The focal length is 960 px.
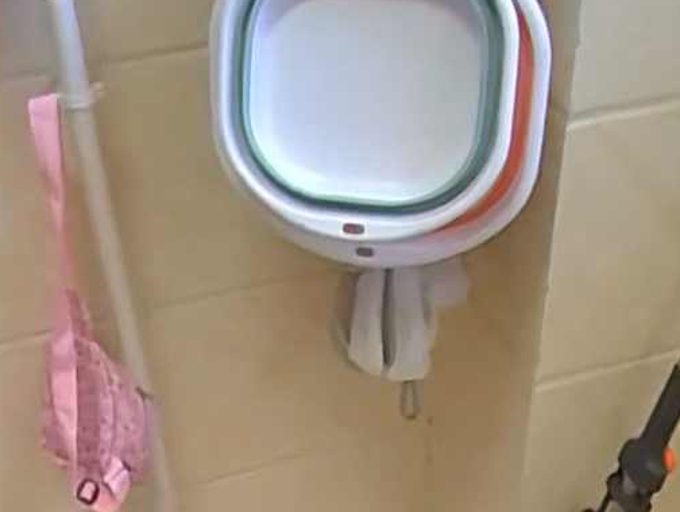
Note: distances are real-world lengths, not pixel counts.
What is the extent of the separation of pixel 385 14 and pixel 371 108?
0.08 m

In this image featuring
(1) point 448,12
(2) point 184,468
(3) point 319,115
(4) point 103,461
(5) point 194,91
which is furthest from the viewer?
(2) point 184,468

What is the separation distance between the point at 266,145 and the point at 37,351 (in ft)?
1.41

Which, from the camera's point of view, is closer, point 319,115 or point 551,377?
point 319,115

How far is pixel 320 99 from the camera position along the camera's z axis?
30.04 inches

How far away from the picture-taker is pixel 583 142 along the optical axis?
77.0cm

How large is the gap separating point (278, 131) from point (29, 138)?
26.9 cm

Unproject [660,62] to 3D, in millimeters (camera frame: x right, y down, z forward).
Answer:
(251, -151, 744)

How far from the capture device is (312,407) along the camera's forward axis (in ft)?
3.97

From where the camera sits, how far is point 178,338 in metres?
1.09

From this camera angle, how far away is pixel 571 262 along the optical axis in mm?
855

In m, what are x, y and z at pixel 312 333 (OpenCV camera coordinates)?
(-0.033, 0.090, 1.131)

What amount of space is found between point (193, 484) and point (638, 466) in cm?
56.8

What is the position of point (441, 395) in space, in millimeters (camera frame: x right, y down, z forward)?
(139, 190, 1312)

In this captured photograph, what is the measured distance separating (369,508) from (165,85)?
0.72 metres

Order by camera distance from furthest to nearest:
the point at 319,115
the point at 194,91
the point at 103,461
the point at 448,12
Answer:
1. the point at 103,461
2. the point at 194,91
3. the point at 319,115
4. the point at 448,12

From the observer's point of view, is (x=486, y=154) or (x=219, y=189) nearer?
(x=486, y=154)

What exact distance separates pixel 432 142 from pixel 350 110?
73mm

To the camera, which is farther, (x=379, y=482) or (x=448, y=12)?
(x=379, y=482)

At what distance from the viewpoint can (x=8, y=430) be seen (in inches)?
42.98

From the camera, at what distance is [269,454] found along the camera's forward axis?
124.3 centimetres

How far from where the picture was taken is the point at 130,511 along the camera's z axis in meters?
1.15

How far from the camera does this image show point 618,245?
33.64 inches
